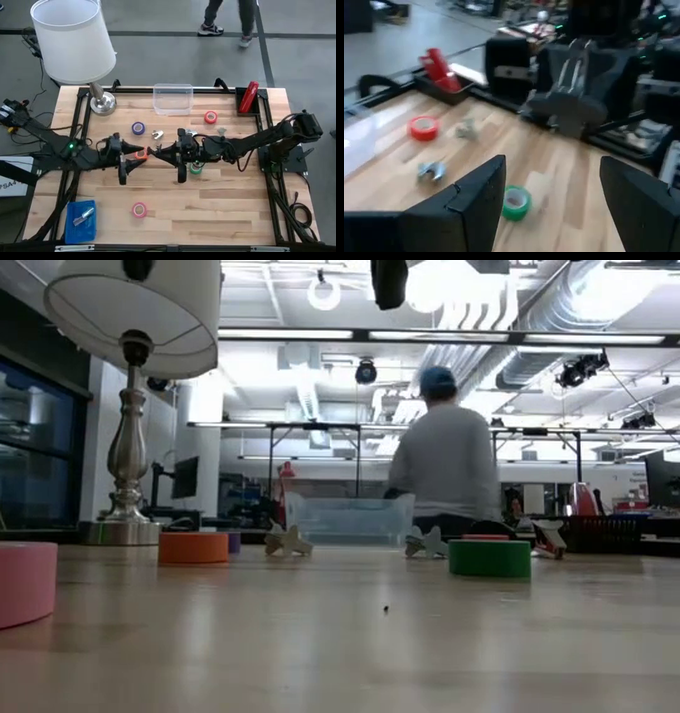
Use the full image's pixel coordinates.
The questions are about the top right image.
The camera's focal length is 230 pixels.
> Robot self-check: advance 0.16 m in gripper direction; still short of the green roll at (515, 201)? (Y/N)
Y
> On which side, left or right, of the fingers is the green roll at (515, 201)?
left
> Vertical misalignment, gripper frame, to the green roll at (515, 201): how much and which way, in meters?
0.212 m down
